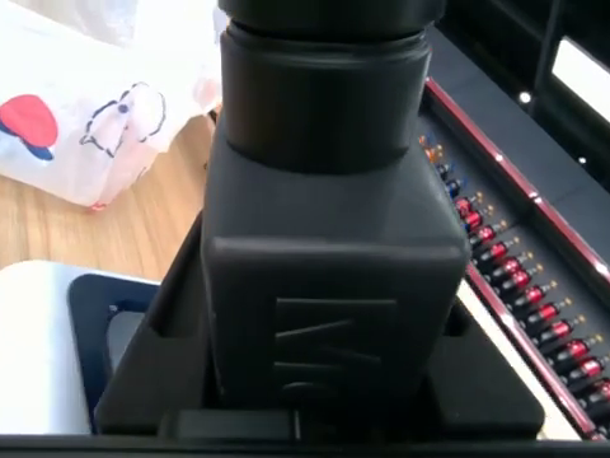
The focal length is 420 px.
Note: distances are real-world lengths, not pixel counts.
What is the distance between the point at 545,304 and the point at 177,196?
1.788 meters

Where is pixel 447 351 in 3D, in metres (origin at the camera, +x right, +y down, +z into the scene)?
(0.026, 0.023, 0.080)

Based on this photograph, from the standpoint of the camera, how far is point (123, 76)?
0.705 feet

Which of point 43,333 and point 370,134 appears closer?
point 370,134

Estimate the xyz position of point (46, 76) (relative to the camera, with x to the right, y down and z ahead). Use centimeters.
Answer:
(-12.6, -7.4, 19.0)

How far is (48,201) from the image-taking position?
217 mm

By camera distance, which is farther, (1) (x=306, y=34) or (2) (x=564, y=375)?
(2) (x=564, y=375)

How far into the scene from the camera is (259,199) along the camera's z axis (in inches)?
2.34

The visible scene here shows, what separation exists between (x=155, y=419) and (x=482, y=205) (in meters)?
2.104

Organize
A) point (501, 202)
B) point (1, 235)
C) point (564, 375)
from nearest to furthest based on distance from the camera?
point (1, 235) → point (564, 375) → point (501, 202)

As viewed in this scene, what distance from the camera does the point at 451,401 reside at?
7.1 centimetres

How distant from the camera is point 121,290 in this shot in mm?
132

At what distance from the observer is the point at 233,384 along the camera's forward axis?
7.0cm

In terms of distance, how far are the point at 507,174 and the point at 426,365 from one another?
215.2 cm

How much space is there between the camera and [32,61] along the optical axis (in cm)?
18.7

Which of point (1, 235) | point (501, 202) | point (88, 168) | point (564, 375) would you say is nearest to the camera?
point (1, 235)

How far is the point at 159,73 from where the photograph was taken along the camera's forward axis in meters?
0.240

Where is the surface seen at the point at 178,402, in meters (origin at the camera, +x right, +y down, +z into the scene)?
(-0.021, 0.029, 0.067)

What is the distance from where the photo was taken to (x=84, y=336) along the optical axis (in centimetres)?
10.8

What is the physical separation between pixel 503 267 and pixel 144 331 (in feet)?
6.448

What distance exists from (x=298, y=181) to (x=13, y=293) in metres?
0.094

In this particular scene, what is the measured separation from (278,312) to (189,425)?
2.1 centimetres

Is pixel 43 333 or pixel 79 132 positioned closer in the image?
pixel 43 333
